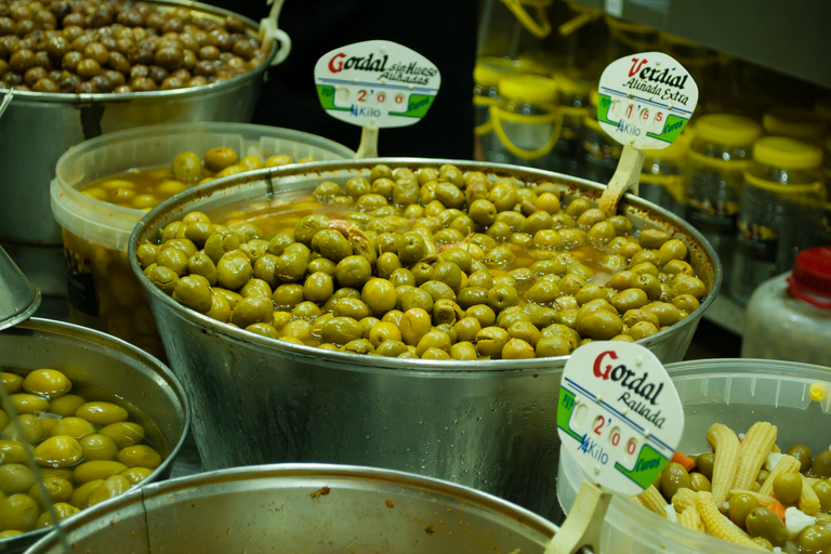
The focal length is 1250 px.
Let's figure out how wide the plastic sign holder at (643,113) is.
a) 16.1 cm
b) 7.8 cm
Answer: b) 7.8 cm
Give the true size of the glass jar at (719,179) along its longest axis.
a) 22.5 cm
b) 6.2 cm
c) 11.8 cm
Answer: a) 22.5 cm
